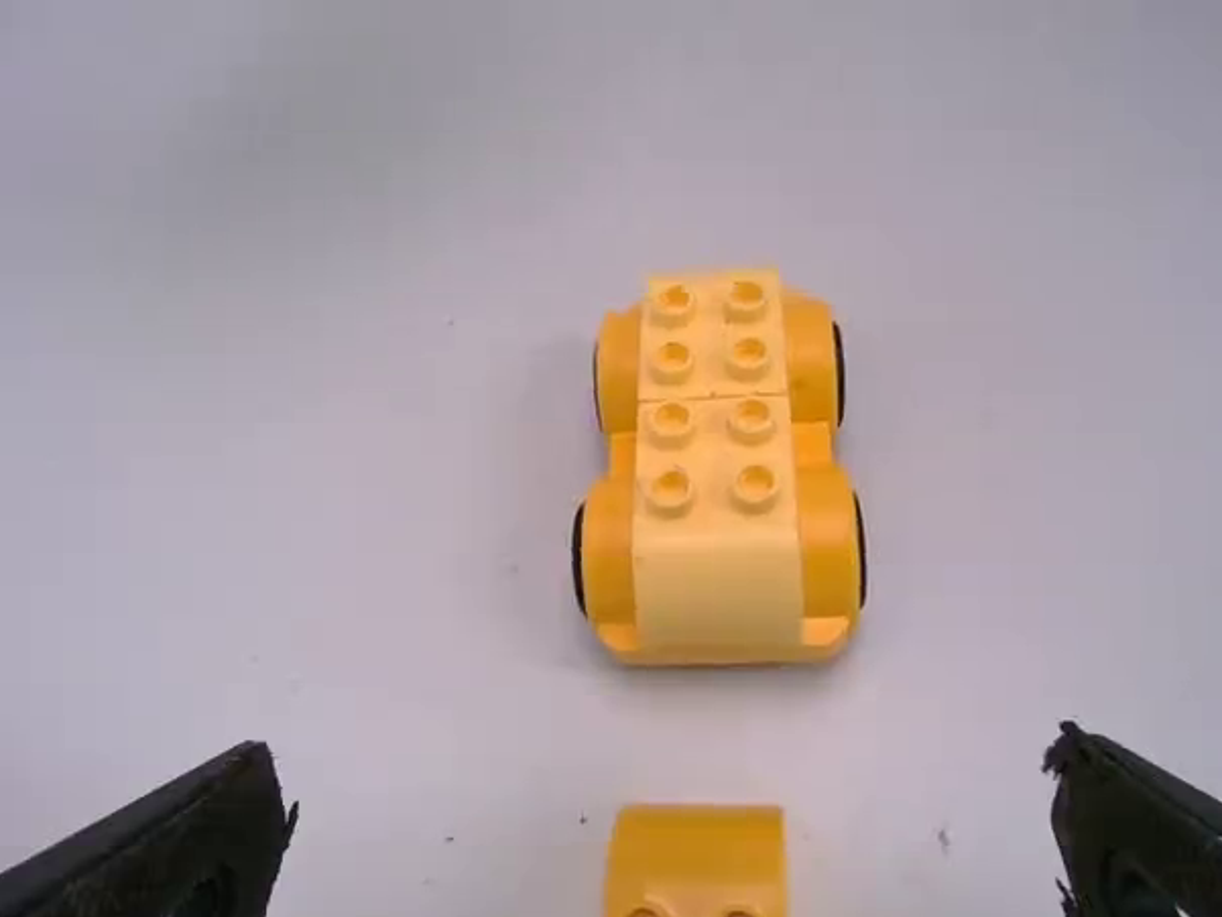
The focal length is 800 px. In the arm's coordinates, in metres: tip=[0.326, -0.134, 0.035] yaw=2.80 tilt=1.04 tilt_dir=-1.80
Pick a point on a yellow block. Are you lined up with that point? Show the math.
Yellow block: at (696, 895)
Where the gripper would land if lowered straight down: (725, 851)
Gap right in the image ~ -0.005 m
Gap up in the image ~ -0.006 m
Image right, in the arm's axes = (cos(yaw), sin(yaw)) = (cos(2.80), sin(2.80)) = (-0.942, 0.335)
Image up, in the arm's axes = (-sin(yaw), cos(yaw)) = (-0.335, -0.942)
Move = gap right * image right + gap up * image up = -0.005 * (-0.942, 0.335) + (-0.006) * (-0.335, -0.942) = (0.007, 0.004) m
Goal = tip + move = (0.326, -0.134) + (0.007, 0.004) = (0.333, -0.130) m
Length of the move = sqrt(0.007**2 + 0.004**2) = 0.008 m
Lined up (within 0.02 m)? 0.008 < 0.02, so yes
